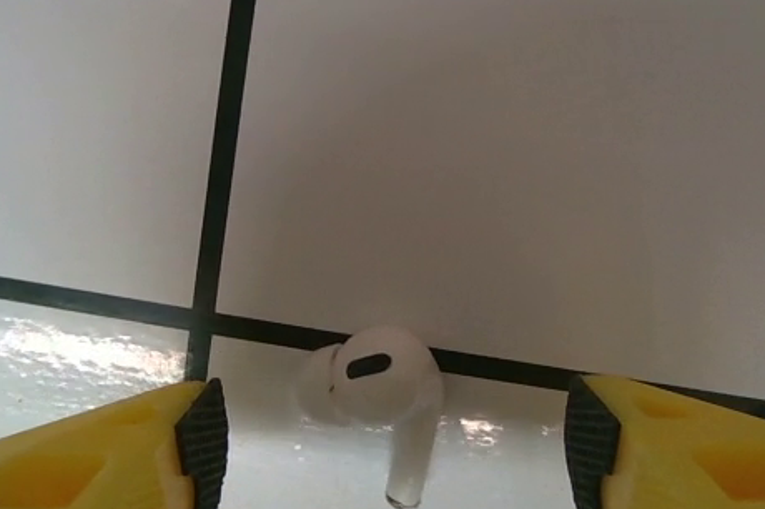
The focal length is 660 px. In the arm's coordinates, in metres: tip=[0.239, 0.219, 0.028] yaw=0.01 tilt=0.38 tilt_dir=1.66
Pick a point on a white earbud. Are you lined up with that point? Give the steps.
White earbud: pixel (378, 380)
Where the gripper would land: (396, 386)
Error right in the image ≈ -0.003 m
Error up in the image ≈ 0.002 m
Image right, in the arm's axes = (cos(yaw), sin(yaw)) = (cos(0.01), sin(0.01)) = (1.000, 0.010)
Image up, in the arm's axes = (-sin(yaw), cos(yaw)) = (-0.010, 1.000)
Move = error right * image right + error up * image up = -0.003 * (1.000, 0.010) + 0.002 * (-0.010, 1.000) = (-0.003, 0.002) m
New position = tip + move = (0.239, 0.219) + (-0.003, 0.002) = (0.236, 0.221) m
Length of the move = sqrt((-0.003)^2 + 0.002^2) = 0.004 m
Lined up (within 0.02 m)? 0.004 < 0.02, so yes
